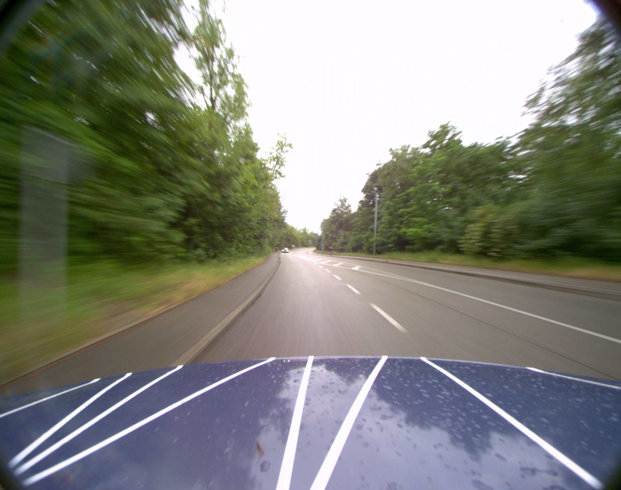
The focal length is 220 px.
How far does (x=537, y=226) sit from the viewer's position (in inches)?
427

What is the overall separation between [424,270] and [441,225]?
7.57m

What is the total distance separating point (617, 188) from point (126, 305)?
56.1 feet

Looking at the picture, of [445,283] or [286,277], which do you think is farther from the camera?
[286,277]

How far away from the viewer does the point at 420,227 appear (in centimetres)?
2105

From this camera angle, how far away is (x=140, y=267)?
701cm

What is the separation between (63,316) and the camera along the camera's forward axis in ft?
10.8

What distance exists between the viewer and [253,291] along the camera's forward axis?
7539 millimetres

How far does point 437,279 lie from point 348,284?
411cm

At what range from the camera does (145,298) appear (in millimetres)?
5118

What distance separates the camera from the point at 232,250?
45.9 feet

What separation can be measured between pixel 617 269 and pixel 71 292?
1679cm

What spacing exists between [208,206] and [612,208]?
1651cm

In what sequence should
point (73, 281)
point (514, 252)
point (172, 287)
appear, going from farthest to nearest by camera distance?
1. point (514, 252)
2. point (172, 287)
3. point (73, 281)

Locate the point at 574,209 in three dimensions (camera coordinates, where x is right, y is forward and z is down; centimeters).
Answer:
(1120, 930, -162)

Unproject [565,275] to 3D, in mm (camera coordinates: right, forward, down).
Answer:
(10411, 8941, 1130)

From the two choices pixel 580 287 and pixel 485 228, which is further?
pixel 485 228

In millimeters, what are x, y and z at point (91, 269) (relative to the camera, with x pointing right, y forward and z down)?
(-5758, 5713, 564)

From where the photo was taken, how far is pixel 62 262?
5751 mm

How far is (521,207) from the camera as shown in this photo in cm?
1232

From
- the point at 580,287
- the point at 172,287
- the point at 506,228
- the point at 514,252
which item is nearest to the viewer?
the point at 172,287

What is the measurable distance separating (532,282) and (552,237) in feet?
14.1

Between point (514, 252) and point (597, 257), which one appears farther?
point (514, 252)
